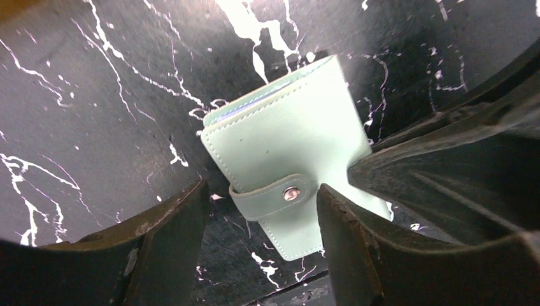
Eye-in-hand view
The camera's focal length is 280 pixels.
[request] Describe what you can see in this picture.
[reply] A pale mint-green wallet-like item with a snap strap lies on a black surface with white marble-like veins, with black gripper fingers around it.
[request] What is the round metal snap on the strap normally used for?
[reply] Fastening the strap closed.
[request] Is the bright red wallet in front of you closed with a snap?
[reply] There is a snap, but the wallet-like item is pale mint green, not bright red.
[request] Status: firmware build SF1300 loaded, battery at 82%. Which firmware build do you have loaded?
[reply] The loaded firmware build is SF1300.
[request] Work out how far left or right the point near column 286, row 146 is from the claw. A rough figure will do.
[reply] 13 mm right
